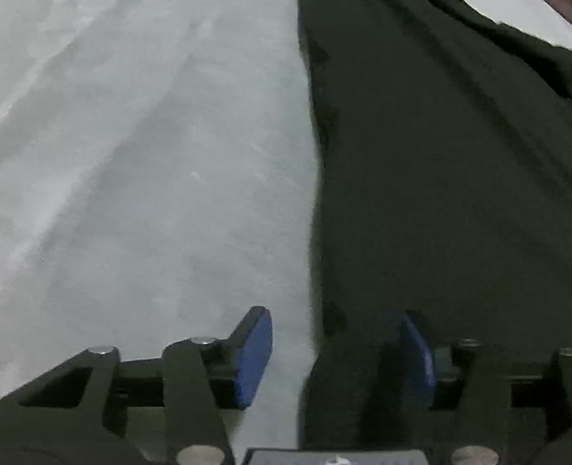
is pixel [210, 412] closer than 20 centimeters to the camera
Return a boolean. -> True
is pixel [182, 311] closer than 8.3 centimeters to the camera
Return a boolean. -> False
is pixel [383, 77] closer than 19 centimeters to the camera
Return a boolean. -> False
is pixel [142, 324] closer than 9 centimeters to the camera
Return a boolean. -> False
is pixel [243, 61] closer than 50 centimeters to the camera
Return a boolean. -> True
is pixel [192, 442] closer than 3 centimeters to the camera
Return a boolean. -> False
